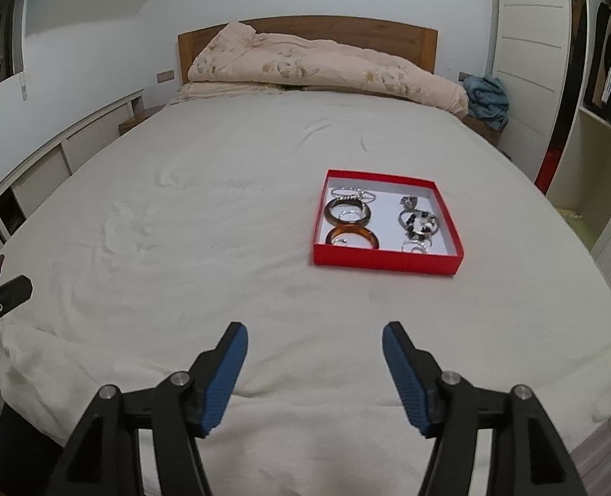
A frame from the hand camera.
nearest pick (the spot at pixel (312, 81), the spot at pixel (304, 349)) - The spot at pixel (304, 349).
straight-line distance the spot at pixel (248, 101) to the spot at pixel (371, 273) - 45.9 inches.
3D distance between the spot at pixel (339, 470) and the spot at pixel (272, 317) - 7.3 inches.
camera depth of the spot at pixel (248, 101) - 45.2 inches.
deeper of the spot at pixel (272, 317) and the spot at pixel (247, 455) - The spot at pixel (272, 317).
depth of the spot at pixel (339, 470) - 6.6 inches.
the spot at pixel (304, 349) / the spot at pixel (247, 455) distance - 5.0 inches.
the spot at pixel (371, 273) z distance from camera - 13.6 inches.
